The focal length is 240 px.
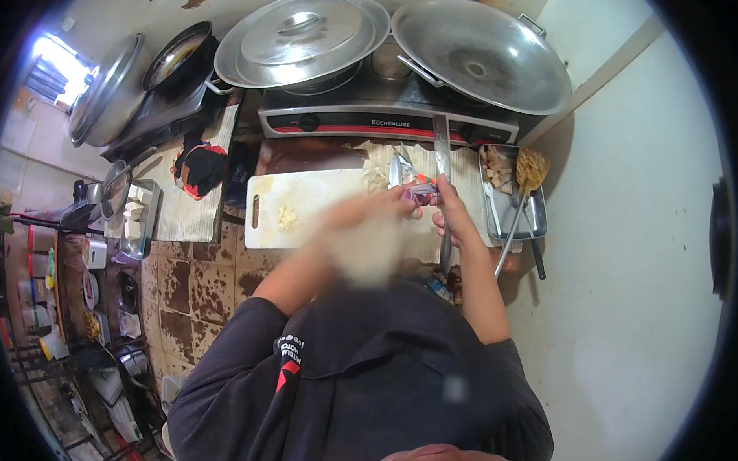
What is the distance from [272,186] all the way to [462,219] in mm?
476

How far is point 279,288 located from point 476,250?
307 millimetres

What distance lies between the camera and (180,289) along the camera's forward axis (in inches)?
54.32

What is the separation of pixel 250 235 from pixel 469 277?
0.530m

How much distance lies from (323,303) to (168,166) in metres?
0.725

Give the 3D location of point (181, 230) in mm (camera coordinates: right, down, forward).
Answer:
(-534, -4, 542)

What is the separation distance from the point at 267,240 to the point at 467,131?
0.597m

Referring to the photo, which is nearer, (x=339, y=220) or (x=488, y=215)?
(x=339, y=220)

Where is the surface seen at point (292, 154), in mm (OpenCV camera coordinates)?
(-208, -211, 625)

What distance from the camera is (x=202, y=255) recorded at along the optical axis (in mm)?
1380

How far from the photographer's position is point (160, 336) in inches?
53.57

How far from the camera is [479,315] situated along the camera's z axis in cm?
35.0

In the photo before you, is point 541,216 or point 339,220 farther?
point 541,216

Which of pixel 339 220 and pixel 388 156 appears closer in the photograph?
pixel 339 220

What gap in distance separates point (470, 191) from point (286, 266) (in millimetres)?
491

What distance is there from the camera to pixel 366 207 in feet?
1.275

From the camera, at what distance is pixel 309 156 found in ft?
2.032

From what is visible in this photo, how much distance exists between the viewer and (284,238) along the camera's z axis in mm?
590

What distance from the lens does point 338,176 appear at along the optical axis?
1.964 ft

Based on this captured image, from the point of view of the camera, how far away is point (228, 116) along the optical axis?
1.896 ft

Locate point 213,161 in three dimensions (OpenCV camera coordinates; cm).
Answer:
(-42.3, -19.4, 54.5)
